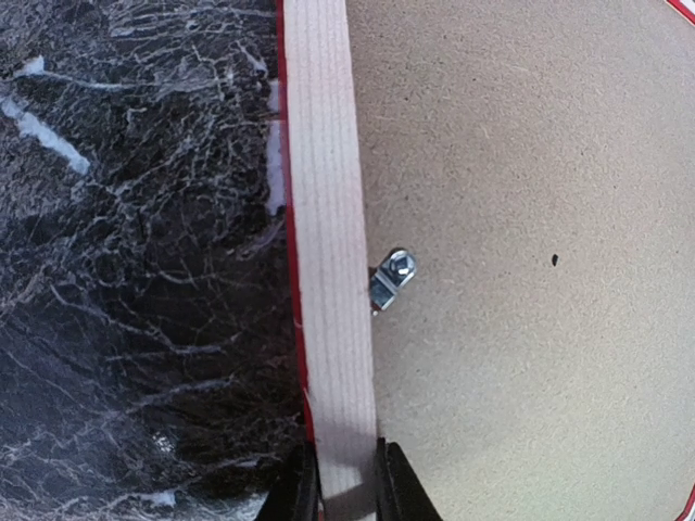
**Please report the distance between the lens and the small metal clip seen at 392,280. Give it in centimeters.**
The small metal clip seen at 392,280 sits about 9.3 centimeters away.

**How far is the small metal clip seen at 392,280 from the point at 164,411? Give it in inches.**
approx 2.9 inches

